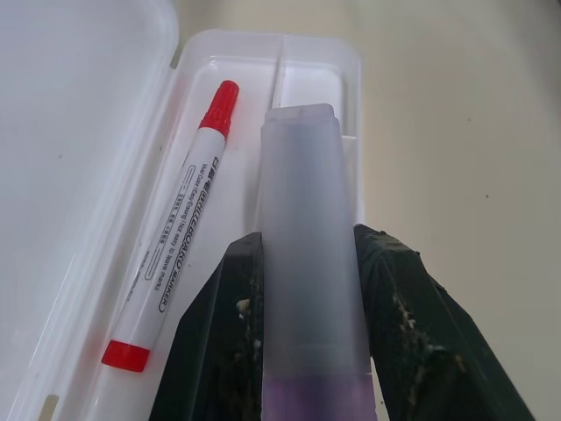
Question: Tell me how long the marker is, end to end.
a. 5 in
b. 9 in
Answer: a

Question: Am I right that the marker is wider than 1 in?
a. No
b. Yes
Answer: a

